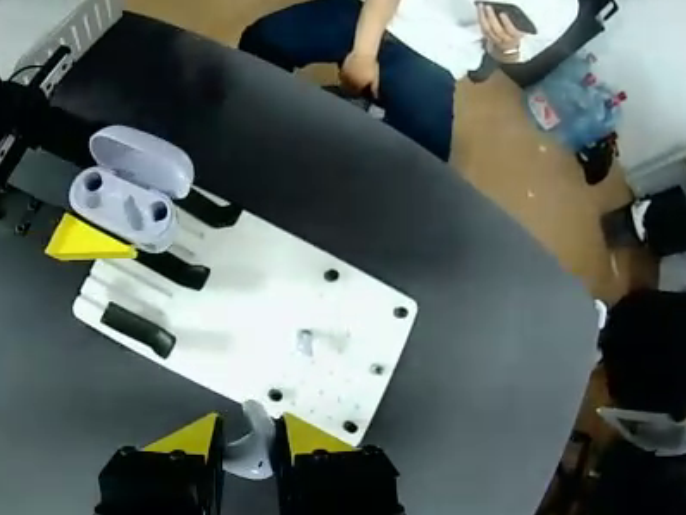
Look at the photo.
Looking through the camera, point column 88, row 257 is about 13.0 cm away.
Looking through the camera, point column 311, row 16 is about 74.7 cm away.
Looking through the camera, point column 16, row 455 is about 20.3 cm away.
Looking through the camera, point column 69, row 305 is about 25.9 cm away.
